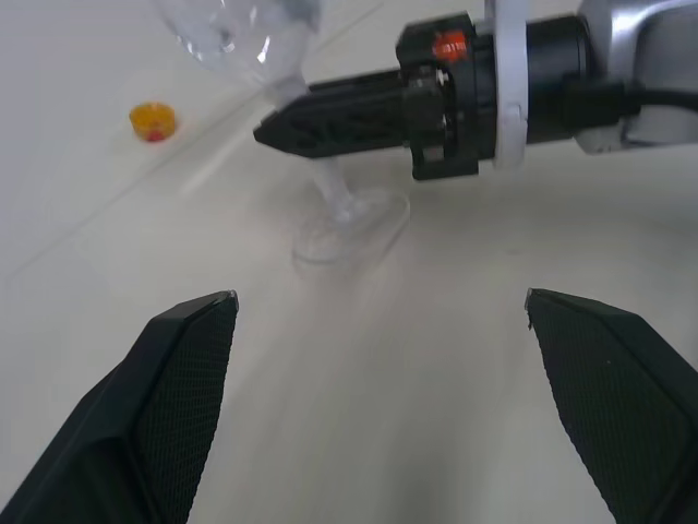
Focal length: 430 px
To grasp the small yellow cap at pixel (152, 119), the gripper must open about 29 millimeters.
